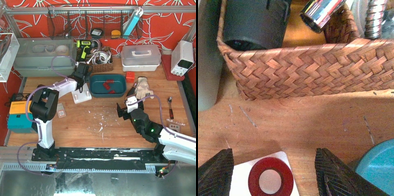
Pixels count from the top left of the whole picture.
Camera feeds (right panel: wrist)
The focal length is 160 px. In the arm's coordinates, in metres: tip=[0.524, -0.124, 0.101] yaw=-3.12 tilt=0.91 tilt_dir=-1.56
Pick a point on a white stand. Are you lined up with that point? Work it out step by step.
White stand: pixel (241, 177)
Going straight down, the gripper lands at: (273, 158)
Gap right in the picture ≈ -0.030 m
Gap up in the picture ≈ -0.011 m
Picture right, in the arm's axes = (cos(yaw), sin(yaw)) = (cos(-3.12), sin(-3.12)) = (-1.000, -0.022)
Picture up, in the arm's axes = (-sin(yaw), cos(yaw)) = (0.022, -1.000)
Move = gap right * picture right + gap up * picture up = -0.030 * (-1.000, -0.022) + (-0.011) * (0.022, -1.000) = (0.030, 0.012) m
Target = tip + move = (0.524, -0.124) + (0.030, 0.012) = (0.554, -0.112) m
Distance to move = sqrt(0.030^2 + 0.012^2) = 0.032 m
Lined up (within 0.02 m)? 0.032 >= 0.02, so no
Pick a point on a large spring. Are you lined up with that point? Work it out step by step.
Large spring: pixel (374, 19)
Going straight down, the gripper lands at: (273, 158)
Gap right in the picture ≈ 0.082 m
Gap up in the picture ≈ 0.102 m
Picture right, in the arm's axes = (cos(yaw), sin(yaw)) = (cos(-3.12), sin(-3.12)) = (-1.000, -0.022)
Picture up, in the arm's axes = (-sin(yaw), cos(yaw)) = (0.022, -1.000)
Move = gap right * picture right + gap up * picture up = 0.082 * (-1.000, -0.022) + 0.102 * (0.022, -1.000) = (-0.080, -0.104) m
Target = tip + move = (0.524, -0.124) + (-0.080, -0.104) = (0.444, -0.228) m
Distance to move = sqrt((-0.080)^2 + (-0.104)^2) = 0.131 m
Lined up (within 0.02 m)? 0.131 >= 0.02, so no
